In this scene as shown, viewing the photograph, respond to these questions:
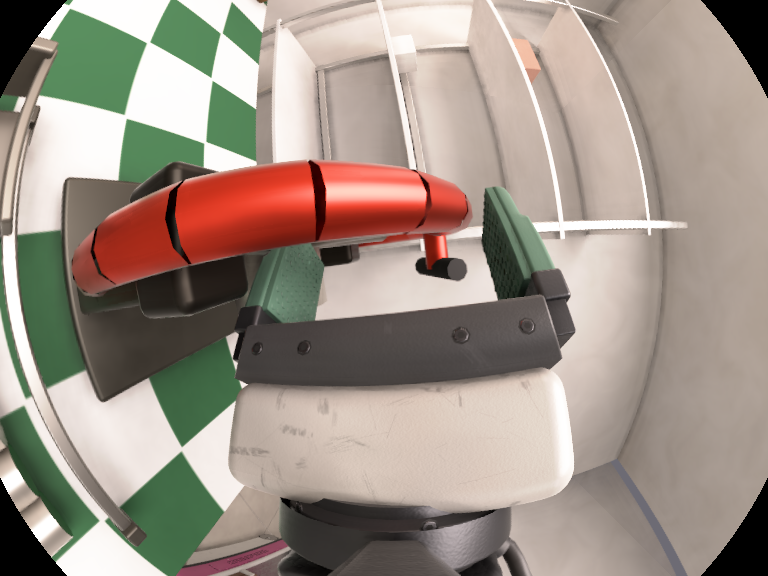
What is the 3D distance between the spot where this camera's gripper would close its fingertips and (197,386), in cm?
28.0

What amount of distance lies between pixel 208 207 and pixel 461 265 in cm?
15.5

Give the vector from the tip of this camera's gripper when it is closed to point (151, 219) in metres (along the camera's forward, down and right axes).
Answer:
(-0.089, 0.014, -0.056)

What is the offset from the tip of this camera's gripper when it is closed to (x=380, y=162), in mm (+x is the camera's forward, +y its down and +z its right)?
(1025, -580, -22)

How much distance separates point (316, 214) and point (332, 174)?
0.070ft

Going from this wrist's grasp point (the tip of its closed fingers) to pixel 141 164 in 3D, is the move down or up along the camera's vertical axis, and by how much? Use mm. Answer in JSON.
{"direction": "up", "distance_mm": 99}

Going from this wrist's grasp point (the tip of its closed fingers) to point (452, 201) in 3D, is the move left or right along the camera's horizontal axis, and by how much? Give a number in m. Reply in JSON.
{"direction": "right", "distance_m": 0.019}

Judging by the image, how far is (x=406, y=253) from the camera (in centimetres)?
121.3

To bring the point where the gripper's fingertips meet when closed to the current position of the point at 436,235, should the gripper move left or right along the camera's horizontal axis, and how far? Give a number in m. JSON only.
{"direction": "right", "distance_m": 0.033}

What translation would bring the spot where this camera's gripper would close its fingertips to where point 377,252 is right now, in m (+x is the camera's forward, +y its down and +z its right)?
(1.105, -0.141, -0.036)

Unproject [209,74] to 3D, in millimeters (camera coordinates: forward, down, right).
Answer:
(226, -319, -260)

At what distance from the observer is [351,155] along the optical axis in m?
1.166

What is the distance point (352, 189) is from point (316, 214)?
0.85 inches

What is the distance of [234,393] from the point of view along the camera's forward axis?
0.943ft

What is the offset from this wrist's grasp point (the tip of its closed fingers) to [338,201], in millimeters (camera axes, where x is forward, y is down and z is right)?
(-73, 10, -15)

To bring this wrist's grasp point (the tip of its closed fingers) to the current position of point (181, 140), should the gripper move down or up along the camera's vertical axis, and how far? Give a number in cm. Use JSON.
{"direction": "up", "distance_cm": 15.2}

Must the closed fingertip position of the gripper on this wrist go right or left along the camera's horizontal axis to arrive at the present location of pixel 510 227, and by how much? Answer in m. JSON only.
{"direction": "right", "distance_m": 0.043}

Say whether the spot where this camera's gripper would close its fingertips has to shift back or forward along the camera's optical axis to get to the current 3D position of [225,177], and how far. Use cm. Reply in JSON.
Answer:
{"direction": "back", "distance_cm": 8.2}

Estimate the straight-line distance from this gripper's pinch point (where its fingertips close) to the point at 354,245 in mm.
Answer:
124

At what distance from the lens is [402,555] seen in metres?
0.019
